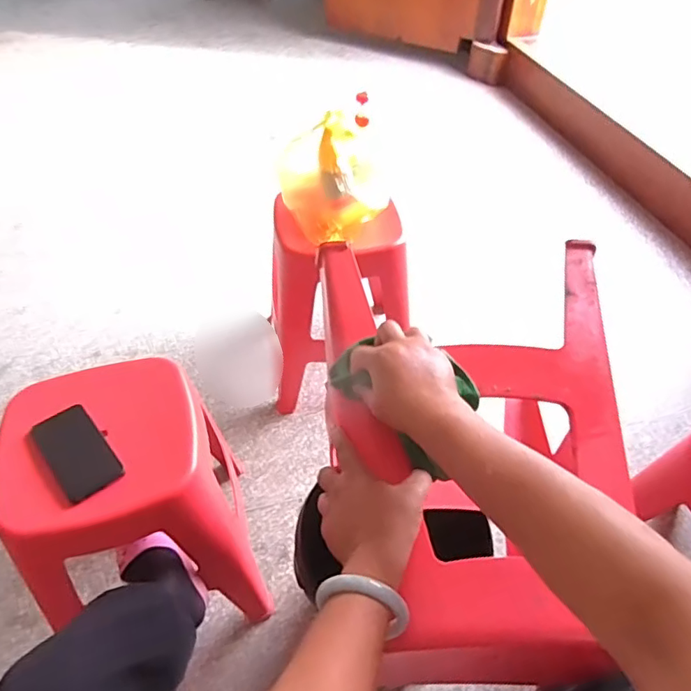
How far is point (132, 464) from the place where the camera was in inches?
29.47

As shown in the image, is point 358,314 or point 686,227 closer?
point 358,314

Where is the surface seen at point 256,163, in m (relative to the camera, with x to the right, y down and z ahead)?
(-0.372, -0.760, 2.213)

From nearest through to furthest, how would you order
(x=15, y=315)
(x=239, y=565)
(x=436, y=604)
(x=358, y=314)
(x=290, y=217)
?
(x=436, y=604), (x=358, y=314), (x=239, y=565), (x=290, y=217), (x=15, y=315)

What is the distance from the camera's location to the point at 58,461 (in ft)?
2.455

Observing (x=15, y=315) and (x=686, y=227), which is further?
(x=686, y=227)

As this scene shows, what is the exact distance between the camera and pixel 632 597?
30.1cm

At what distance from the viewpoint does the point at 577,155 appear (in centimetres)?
225.8

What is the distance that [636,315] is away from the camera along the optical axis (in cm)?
185.9

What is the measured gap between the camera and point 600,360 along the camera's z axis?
0.613 metres

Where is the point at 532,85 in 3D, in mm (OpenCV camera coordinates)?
(876, -1220, 2484)

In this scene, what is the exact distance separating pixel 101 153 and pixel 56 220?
542 mm

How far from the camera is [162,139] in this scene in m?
2.350

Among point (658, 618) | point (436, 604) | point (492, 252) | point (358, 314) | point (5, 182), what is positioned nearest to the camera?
point (658, 618)

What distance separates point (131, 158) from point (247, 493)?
1.671 meters

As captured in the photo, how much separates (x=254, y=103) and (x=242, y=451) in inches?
78.13

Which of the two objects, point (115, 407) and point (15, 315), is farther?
point (15, 315)

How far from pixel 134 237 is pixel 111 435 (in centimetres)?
129.1

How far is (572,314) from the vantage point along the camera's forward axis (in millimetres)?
641

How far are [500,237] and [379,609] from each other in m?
2.263

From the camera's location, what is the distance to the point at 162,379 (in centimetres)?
84.3

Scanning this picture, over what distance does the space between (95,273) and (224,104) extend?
1.276 m

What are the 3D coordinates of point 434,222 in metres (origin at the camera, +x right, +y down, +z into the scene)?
(0.448, -0.621, 2.667)
